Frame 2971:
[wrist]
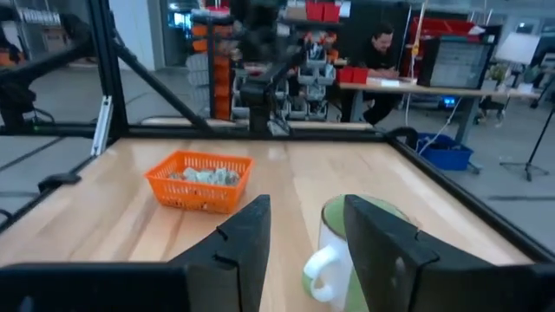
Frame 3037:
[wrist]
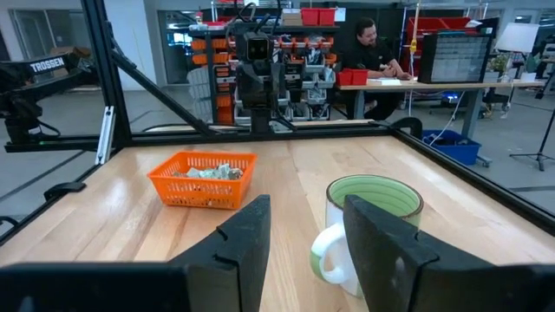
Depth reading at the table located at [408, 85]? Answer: The camera is 2.3 m from the table located at [408, 85].
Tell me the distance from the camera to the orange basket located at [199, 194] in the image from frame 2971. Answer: Estimated at 0.4 m.
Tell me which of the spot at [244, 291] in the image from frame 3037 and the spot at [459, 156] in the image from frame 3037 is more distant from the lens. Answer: The spot at [459, 156] in the image from frame 3037 is more distant.
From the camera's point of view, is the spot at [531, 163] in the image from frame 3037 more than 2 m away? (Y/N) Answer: Y
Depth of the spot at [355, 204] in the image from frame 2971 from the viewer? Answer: I'd say 0.1 m.
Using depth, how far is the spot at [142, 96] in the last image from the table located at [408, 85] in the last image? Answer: That's roughly 4.1 m.
